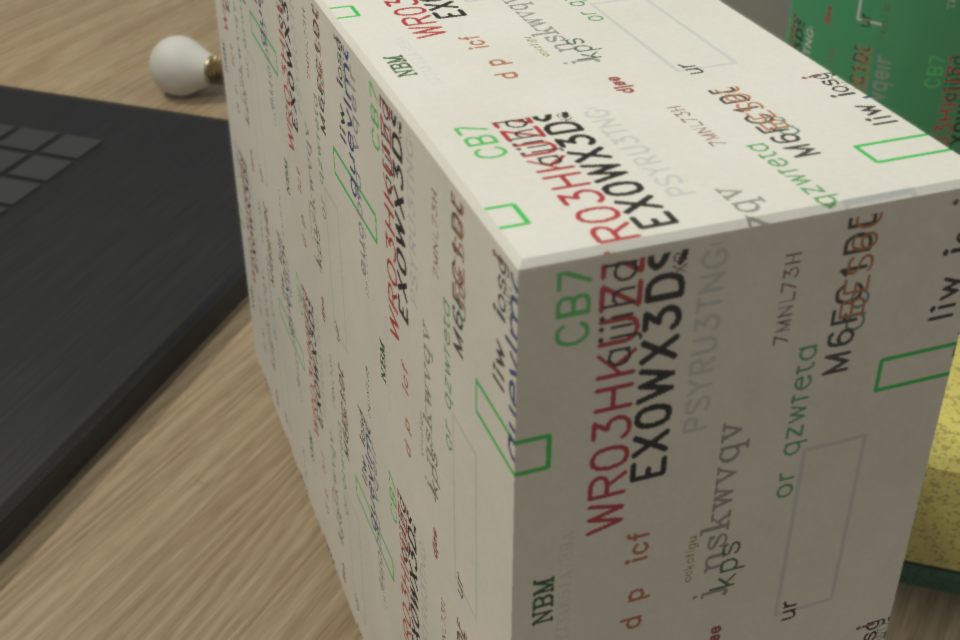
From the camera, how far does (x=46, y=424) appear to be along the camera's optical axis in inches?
13.02

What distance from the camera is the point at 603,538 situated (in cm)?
16.0

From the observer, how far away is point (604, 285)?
13.9 cm

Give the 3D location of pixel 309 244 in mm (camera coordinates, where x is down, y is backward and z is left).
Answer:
(-15, -253, 34)

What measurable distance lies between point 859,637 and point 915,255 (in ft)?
0.220

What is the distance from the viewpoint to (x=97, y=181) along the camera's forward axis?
448 mm

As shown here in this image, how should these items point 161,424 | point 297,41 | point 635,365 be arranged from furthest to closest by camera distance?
point 161,424
point 297,41
point 635,365

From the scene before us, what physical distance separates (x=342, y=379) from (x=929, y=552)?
14.3 centimetres

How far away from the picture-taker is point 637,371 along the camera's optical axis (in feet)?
0.484

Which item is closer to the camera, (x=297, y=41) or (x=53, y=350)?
(x=297, y=41)

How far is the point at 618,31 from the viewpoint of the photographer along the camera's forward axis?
19.2 cm

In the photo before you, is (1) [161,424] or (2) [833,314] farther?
(1) [161,424]

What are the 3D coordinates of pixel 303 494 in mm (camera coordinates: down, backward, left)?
(45, -326, 45)

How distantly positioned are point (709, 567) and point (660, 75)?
0.068 m

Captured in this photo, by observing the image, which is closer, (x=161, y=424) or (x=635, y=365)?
(x=635, y=365)

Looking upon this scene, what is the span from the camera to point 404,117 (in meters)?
0.167

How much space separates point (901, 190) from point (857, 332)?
19 mm

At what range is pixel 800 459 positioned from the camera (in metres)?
0.165

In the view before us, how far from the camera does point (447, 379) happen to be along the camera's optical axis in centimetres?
17.1

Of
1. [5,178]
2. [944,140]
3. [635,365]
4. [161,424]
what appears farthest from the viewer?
[5,178]

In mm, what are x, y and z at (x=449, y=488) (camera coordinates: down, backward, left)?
(24, -181, 4)

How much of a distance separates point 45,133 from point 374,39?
1.072ft

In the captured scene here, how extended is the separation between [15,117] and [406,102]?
1.213ft
